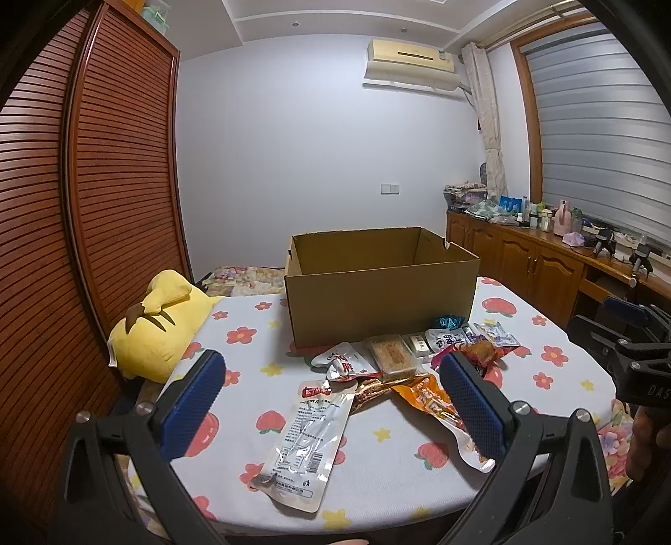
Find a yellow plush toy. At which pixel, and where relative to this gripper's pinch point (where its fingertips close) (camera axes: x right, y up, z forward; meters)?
(162, 325), offset (-0.445, -0.088, 0.425)

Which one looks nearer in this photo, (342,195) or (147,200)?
(147,200)

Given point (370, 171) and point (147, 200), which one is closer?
point (147, 200)

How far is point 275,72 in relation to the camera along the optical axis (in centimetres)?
165.6

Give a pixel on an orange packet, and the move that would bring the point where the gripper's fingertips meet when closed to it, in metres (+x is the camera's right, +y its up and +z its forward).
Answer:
[436, 405], offset (0.115, -0.106, 0.115)

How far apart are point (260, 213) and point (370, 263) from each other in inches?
69.40

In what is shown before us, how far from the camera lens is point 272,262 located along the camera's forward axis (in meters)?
2.288

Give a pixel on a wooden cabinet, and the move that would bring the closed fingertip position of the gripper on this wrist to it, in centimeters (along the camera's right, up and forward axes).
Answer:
(541, 260), offset (123.3, 14.1, 102.7)

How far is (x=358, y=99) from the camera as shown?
1.829 metres

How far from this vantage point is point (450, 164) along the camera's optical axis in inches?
82.91

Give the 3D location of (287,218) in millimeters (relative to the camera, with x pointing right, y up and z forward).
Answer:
(-401, 519, 2158)

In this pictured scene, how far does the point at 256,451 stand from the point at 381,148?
227.9 cm

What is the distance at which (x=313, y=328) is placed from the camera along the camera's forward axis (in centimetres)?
37.4

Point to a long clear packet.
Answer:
[306, 440]

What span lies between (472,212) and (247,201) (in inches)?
74.26

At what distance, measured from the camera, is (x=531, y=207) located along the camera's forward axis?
1479 millimetres

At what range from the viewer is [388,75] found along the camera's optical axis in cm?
165.9

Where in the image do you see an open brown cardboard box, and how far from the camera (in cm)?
[380, 289], 35.9 cm

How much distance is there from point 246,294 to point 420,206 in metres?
1.773

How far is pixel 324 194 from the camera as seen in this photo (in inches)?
83.46

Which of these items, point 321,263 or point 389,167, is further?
point 389,167

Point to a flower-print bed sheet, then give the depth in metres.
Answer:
[378,457], 0.209 metres

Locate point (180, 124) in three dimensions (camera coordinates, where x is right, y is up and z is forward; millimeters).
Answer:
(-1370, 1384, 1705)
